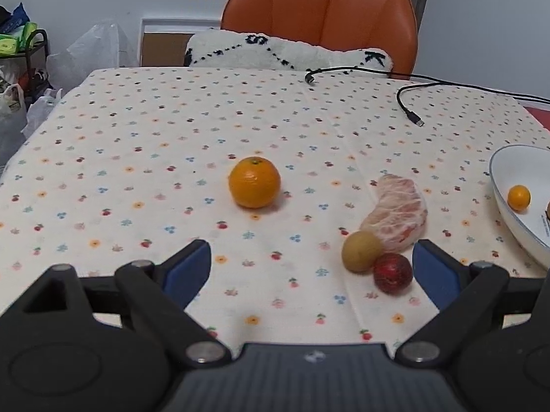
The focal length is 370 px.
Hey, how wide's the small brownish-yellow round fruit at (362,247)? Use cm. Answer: About 2.4 cm
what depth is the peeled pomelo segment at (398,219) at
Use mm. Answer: About 263 mm
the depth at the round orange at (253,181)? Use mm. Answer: About 261 mm
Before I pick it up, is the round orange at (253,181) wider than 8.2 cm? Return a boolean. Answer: False
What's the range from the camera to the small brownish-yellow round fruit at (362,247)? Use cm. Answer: About 23.2 cm
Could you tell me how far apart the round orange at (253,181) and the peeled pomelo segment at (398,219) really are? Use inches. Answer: About 4.3 in
